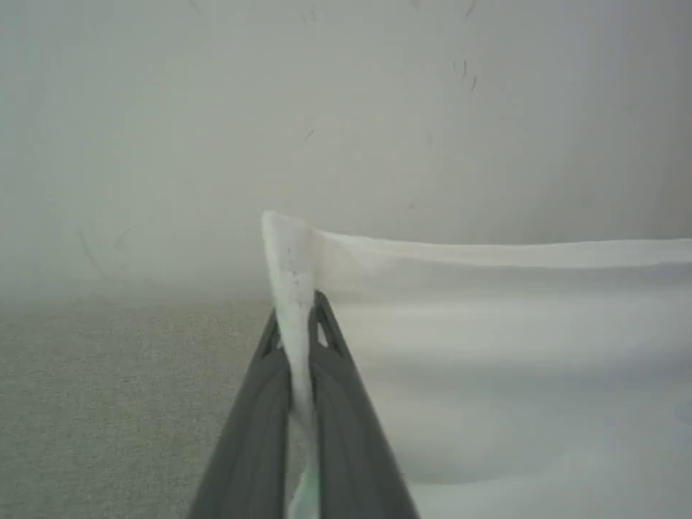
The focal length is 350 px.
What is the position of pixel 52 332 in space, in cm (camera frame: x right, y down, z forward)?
(-23.6, 6.0, 26.1)

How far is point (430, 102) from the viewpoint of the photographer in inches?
15.29

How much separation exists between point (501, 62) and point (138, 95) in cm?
36.9

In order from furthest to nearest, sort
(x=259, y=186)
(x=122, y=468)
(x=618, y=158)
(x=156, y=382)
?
(x=618, y=158) → (x=259, y=186) → (x=156, y=382) → (x=122, y=468)

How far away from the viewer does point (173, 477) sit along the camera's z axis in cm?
19.6

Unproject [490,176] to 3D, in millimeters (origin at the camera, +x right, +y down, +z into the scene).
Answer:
(187, -109, 476)

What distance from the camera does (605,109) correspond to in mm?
454

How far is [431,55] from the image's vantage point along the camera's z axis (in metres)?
0.357

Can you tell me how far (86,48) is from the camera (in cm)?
27.3

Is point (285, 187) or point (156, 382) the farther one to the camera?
point (285, 187)

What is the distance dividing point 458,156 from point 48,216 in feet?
1.569

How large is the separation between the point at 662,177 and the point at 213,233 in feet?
2.192

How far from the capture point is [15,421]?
0.656 feet

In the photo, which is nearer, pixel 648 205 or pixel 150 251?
pixel 150 251

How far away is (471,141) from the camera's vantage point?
433 millimetres

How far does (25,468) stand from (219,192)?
290 mm

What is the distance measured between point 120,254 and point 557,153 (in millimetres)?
571

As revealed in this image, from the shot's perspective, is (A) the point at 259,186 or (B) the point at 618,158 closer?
(A) the point at 259,186

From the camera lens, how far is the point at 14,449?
0.614 feet

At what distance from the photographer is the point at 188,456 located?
0.207 metres

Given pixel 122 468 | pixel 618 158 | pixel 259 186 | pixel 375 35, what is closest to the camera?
pixel 122 468

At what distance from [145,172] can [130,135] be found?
41 mm

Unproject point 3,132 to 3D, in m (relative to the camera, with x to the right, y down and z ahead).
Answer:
(-0.323, -0.120, 0.293)
